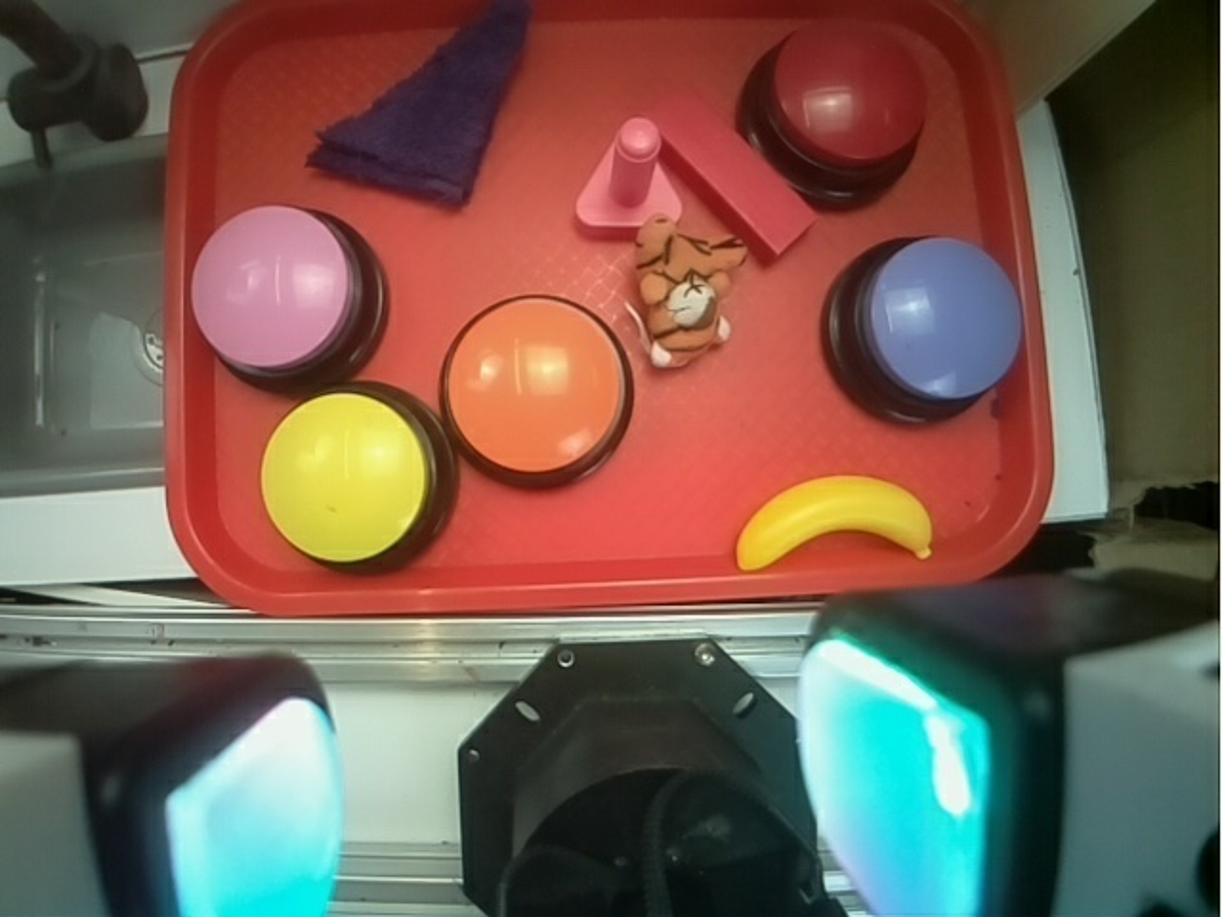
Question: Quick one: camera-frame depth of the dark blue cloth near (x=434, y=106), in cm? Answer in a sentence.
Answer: The camera sees the dark blue cloth near (x=434, y=106) at a depth of 28.0 cm.

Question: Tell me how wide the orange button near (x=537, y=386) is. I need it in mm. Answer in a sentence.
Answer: The true width of the orange button near (x=537, y=386) is 79 mm.

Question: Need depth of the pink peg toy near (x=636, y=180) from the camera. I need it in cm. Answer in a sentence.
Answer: In this image, the depth of the pink peg toy near (x=636, y=180) is roughly 25.9 cm.

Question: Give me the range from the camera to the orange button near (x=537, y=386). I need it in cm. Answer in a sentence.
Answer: Seen from the camera, the orange button near (x=537, y=386) lies at a depth of 26.0 cm.

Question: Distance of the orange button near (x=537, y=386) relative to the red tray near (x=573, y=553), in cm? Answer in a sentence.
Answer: The actual distance between the red tray near (x=573, y=553) and the orange button near (x=537, y=386) is close to 7.9 cm.

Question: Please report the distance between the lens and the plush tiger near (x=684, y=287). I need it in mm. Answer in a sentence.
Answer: The camera is separated from the plush tiger near (x=684, y=287) by 264 mm.

